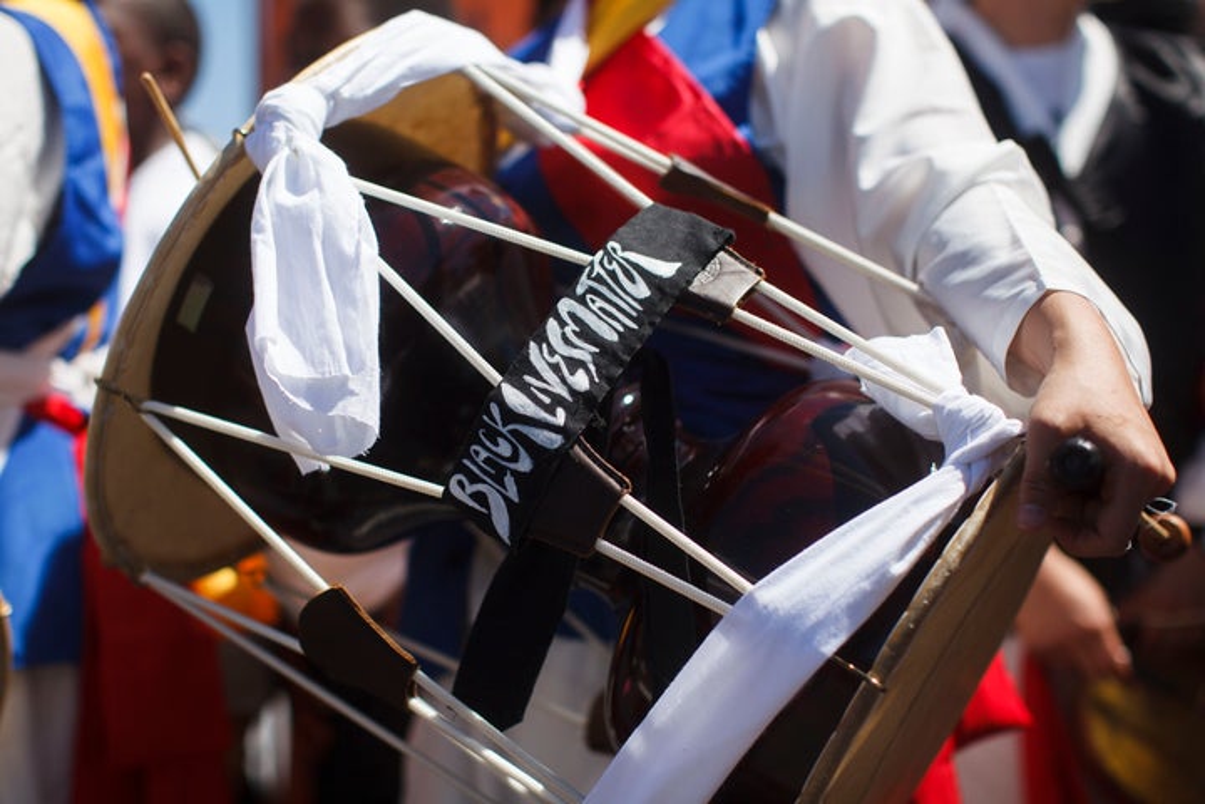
[request] The white cloth tied to drum at [337, 230]: how wide, in cm? Format: JSON
[reply] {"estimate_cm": 6.6}
[request] Tell me the distance between the drum rim at [154, 302] and the white cloth tied to drum at [337, 230]. (in cm) Format: JSON
[reply] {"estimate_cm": 15.7}
